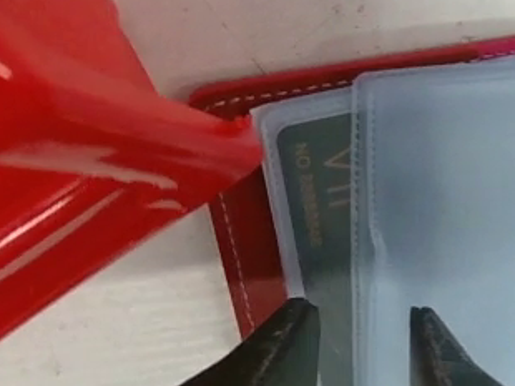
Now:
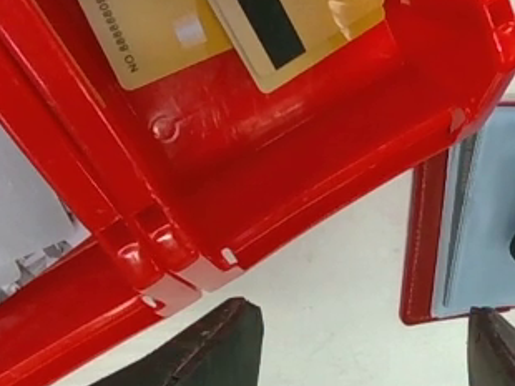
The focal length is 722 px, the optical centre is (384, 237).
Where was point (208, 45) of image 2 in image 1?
out of view
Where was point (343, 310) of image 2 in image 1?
out of view
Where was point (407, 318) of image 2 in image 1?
out of view
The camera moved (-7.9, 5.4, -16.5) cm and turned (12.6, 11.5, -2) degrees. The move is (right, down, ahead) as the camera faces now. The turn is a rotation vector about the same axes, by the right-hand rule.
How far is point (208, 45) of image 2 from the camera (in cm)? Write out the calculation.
Same point in image 1: out of view, so can't triangulate
Depth by eye ≈ 23.8 cm
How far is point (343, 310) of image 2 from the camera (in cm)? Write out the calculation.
Same point in image 1: out of view, so can't triangulate
Depth by eye ≈ 32.3 cm
